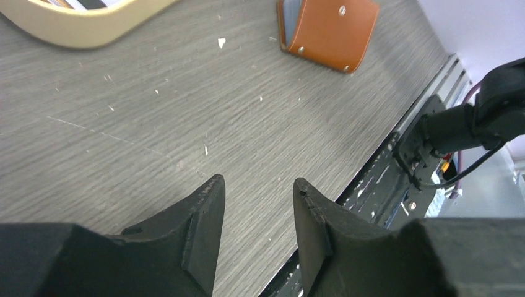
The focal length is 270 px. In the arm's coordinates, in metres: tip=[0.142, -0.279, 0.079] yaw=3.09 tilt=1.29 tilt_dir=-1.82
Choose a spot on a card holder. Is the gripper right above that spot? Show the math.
Card holder: at (325, 26)
Going straight down, the gripper lands at: (210, 200)
Offset right in the picture: about 0.100 m
Offset up in the picture: about 0.188 m
Picture right, in the arm's axes = (cos(yaw), sin(yaw)) = (cos(3.09), sin(3.09)) = (-0.999, 0.052)
Picture up, in the arm's axes = (-sin(yaw), cos(yaw)) = (-0.052, -0.999)
Move = offset right * picture right + offset up * picture up = 0.100 * (-0.999, 0.052) + 0.188 * (-0.052, -0.999) = (-0.110, -0.183) m
Target = tip + move = (0.142, -0.279) + (-0.110, -0.183) = (0.032, -0.462) m
Length of the move = sqrt((-0.110)^2 + (-0.183)^2) = 0.214 m
Lined up (within 0.02 m)? 0.214 >= 0.02, so no
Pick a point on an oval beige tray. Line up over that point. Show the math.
Oval beige tray: at (77, 29)
Going straight down, the gripper lands at: (210, 200)
Offset right in the picture: about -0.102 m
Offset up in the picture: about 0.084 m
Picture right, in the arm's axes = (cos(yaw), sin(yaw)) = (cos(3.09), sin(3.09)) = (-0.999, 0.052)
Picture up, in the arm's axes = (-sin(yaw), cos(yaw)) = (-0.052, -0.999)
Move = offset right * picture right + offset up * picture up = -0.102 * (-0.999, 0.052) + 0.084 * (-0.052, -0.999) = (0.098, -0.089) m
Target = tip + move = (0.142, -0.279) + (0.098, -0.089) = (0.240, -0.368) m
Length of the move = sqrt(0.098^2 + (-0.089)^2) = 0.132 m
Lined up before moving (within 0.02 m)? 0.132 >= 0.02, so no
